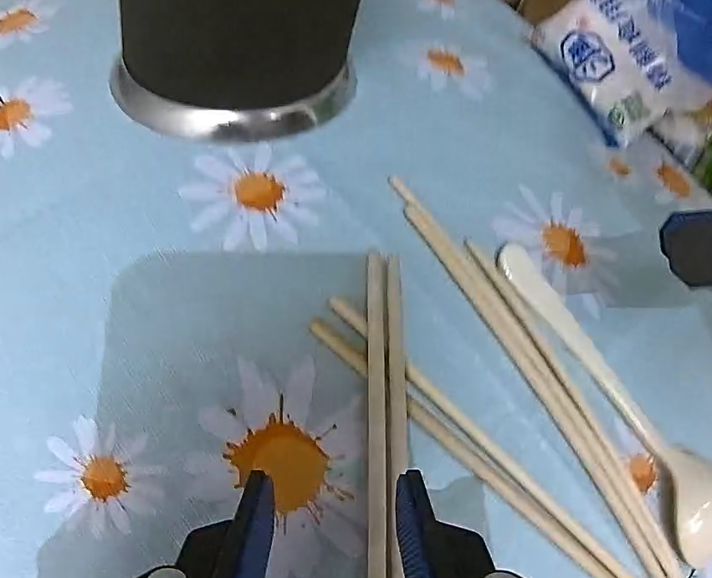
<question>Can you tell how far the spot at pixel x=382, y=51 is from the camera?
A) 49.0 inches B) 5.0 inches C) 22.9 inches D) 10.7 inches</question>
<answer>D</answer>
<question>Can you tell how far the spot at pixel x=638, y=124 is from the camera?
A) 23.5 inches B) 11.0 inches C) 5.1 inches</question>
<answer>B</answer>
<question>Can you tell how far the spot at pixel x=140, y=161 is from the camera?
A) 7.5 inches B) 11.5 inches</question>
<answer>A</answer>
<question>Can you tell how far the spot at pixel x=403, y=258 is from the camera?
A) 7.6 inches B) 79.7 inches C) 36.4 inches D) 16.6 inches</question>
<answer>A</answer>
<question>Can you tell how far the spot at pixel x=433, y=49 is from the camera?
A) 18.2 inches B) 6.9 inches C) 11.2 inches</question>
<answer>C</answer>
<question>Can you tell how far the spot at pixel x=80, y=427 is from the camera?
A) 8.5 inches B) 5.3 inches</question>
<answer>B</answer>
